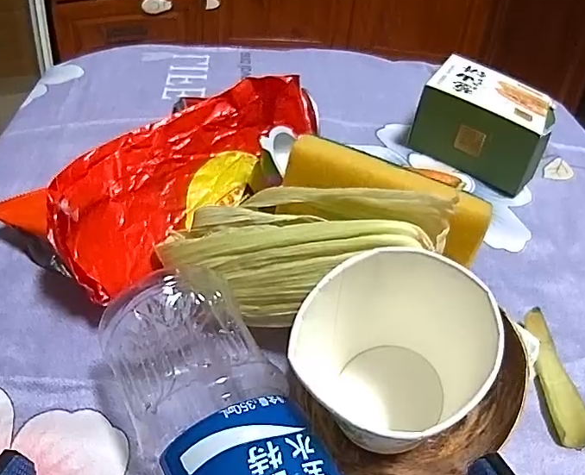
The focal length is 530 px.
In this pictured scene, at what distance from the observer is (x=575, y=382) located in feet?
0.893

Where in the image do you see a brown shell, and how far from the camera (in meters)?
(444,459), 0.213 meters

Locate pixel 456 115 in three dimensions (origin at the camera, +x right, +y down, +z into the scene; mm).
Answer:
(125, -95, 384)

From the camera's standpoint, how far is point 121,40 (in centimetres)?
136.1

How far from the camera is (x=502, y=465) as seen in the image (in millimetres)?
97

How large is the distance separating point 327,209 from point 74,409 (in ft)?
0.518

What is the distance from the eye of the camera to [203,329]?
0.653ft

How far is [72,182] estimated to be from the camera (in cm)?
25.8

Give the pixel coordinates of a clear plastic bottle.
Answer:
(227, 442)

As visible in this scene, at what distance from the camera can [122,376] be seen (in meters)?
0.201

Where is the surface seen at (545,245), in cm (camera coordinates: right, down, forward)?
(18.8, 0.1, 36.2)

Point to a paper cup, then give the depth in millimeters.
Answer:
(393, 346), 241 millimeters

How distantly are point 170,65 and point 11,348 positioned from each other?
34.9cm

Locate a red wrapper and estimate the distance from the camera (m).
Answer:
(150, 183), 0.302 m

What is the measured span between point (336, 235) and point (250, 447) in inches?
4.15

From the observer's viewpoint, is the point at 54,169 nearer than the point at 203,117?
No

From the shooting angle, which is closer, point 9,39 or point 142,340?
point 142,340

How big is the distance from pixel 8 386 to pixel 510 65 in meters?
1.450

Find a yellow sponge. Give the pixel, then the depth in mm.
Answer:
(383, 176), 271 mm

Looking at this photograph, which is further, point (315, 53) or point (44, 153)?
point (315, 53)

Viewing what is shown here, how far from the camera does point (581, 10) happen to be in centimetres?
98.7

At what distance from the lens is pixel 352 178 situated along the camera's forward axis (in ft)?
0.896
